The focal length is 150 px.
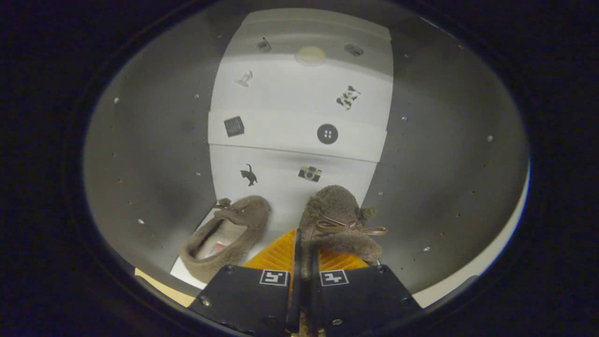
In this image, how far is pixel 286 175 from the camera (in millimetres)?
284

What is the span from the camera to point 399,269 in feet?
0.479

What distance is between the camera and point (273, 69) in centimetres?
20.6

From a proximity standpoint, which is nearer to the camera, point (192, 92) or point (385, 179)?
point (192, 92)

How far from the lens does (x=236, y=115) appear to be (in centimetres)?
23.7

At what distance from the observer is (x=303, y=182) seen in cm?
29.1

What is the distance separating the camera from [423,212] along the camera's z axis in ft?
0.477

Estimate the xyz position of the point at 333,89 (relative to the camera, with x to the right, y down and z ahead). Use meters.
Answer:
(0.051, -0.170, 0.225)

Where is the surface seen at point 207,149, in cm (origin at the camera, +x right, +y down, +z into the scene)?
(-18.7, -5.7, 25.0)

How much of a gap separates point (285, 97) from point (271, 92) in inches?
1.10

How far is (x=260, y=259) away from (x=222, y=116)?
268mm

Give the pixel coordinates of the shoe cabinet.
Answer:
(154, 154)

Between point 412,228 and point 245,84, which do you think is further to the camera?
point 245,84

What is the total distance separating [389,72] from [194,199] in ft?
1.525

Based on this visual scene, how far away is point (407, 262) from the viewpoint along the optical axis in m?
0.138

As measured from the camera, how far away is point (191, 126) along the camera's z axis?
18.7 centimetres

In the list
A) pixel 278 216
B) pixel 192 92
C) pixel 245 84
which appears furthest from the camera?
pixel 278 216

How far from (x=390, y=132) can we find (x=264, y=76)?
25.5 centimetres
